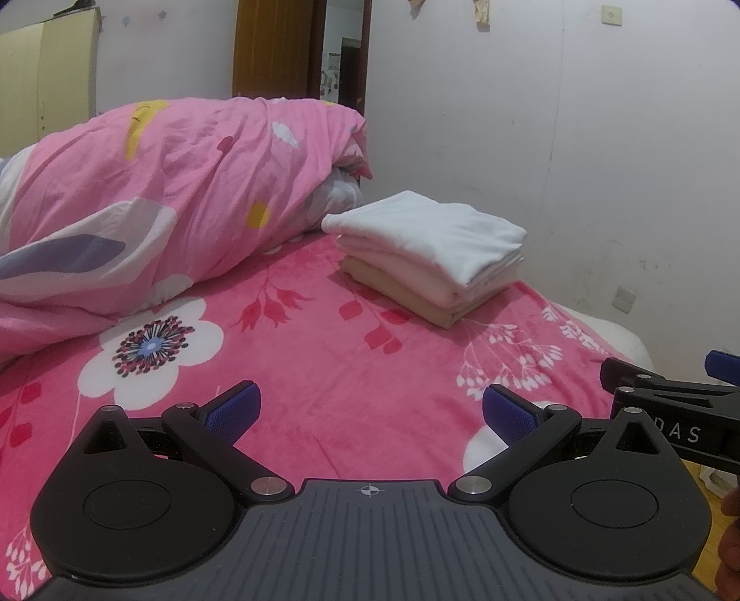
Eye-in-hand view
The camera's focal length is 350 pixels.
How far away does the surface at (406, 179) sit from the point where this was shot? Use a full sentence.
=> From the viewpoint of this photo, the surface at (406, 179) is 1798 mm away.
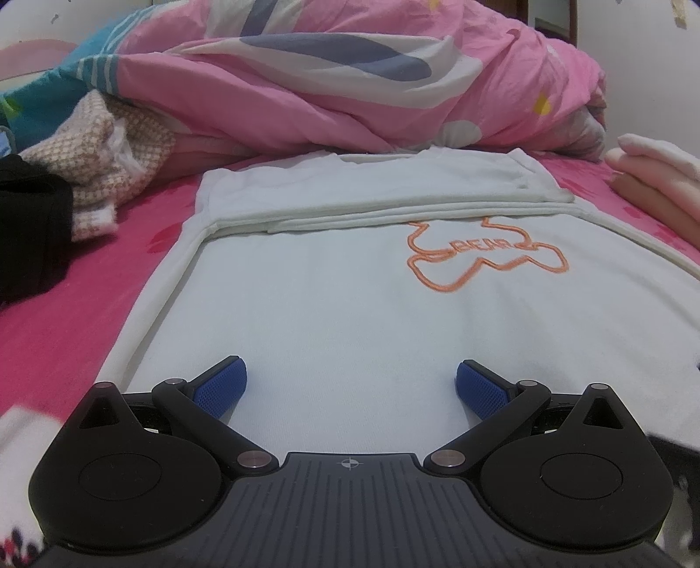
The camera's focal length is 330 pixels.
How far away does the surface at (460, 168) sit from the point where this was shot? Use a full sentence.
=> From the viewpoint of this photo, the surface at (460, 168) is 378 mm away.
